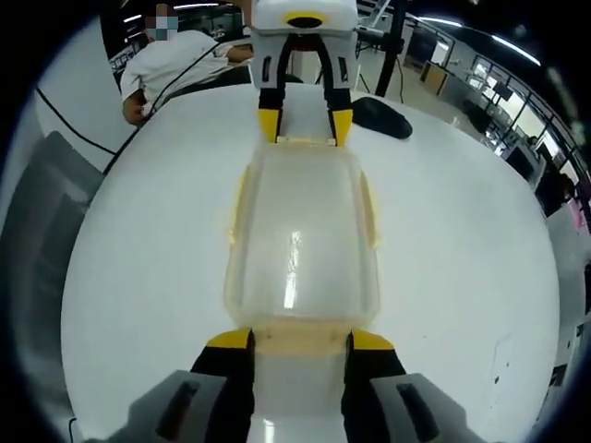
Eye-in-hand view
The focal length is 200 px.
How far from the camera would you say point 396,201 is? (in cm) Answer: I'd estimate 17.7 cm.
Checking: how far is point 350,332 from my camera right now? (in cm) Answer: It's about 10.8 cm away.
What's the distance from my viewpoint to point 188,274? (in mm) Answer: Close to 140 mm.
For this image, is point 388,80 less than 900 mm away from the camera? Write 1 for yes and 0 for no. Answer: 1
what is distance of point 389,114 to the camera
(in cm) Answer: That's 21.5 cm.
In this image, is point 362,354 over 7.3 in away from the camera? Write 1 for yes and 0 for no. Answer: 0
